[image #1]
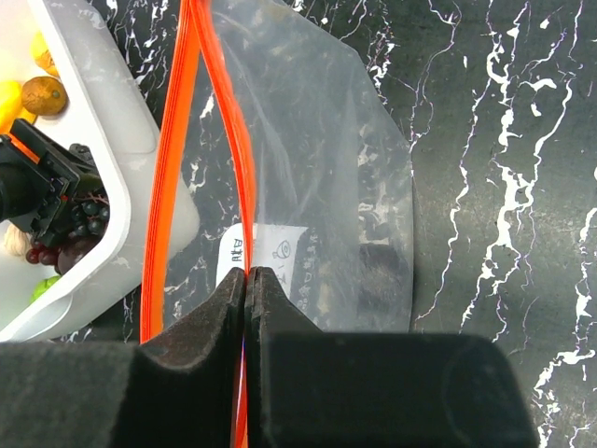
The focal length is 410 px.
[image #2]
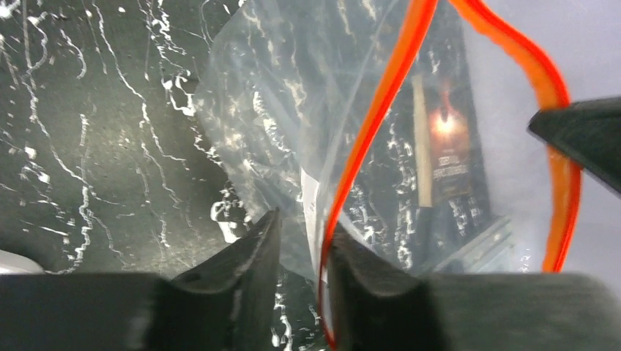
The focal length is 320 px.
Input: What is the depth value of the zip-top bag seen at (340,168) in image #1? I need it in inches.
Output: About 15.3 inches.
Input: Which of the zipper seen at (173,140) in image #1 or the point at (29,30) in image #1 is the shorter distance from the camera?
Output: The zipper seen at (173,140) in image #1.
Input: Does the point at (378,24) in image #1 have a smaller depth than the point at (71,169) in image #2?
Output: No.
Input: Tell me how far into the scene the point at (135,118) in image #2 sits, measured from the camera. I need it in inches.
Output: About 11.4 inches.
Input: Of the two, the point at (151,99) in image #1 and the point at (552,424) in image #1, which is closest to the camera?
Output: The point at (552,424) in image #1.
